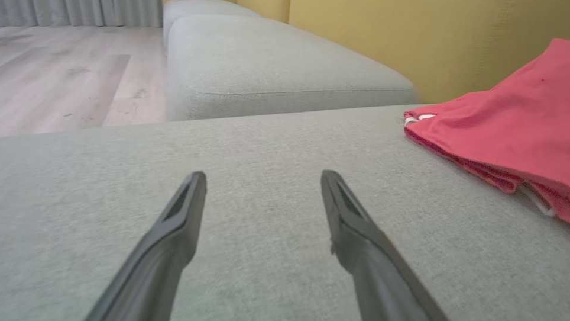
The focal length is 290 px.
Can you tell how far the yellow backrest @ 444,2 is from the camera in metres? Roughly 0.660 metres from the viewpoint.
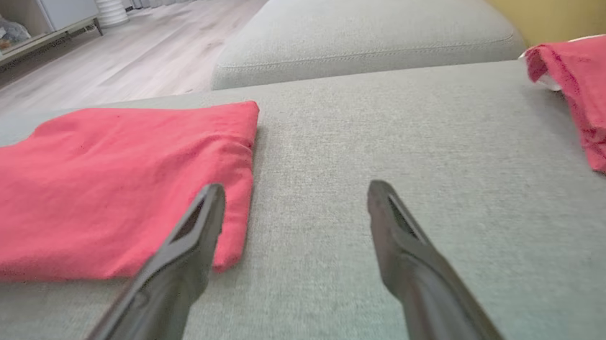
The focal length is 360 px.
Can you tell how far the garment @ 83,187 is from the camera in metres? Roughly 0.209 metres from the viewpoint.
